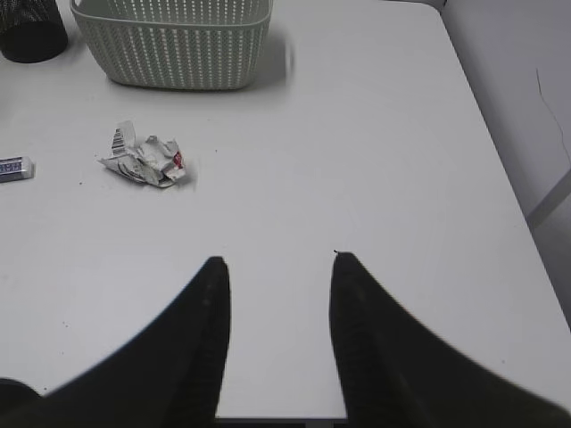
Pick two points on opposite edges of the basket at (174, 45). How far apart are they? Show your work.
Physical size ≈ 18.3 cm
Edges: (87, 45), (263, 45)
Size in the image = 263 - 87 = 176 px
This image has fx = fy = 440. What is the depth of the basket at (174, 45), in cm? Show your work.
Distance = focal length * physical size / size in the image = 440 * 18.3 / 176 = 45.8 cm
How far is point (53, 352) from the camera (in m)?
0.320
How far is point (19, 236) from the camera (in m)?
0.375
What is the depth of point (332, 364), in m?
0.328
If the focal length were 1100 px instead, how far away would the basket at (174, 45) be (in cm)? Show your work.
Distance = focal length * physical size / size in the image = 1100 * 18.3 / 176 = 114.4 cm
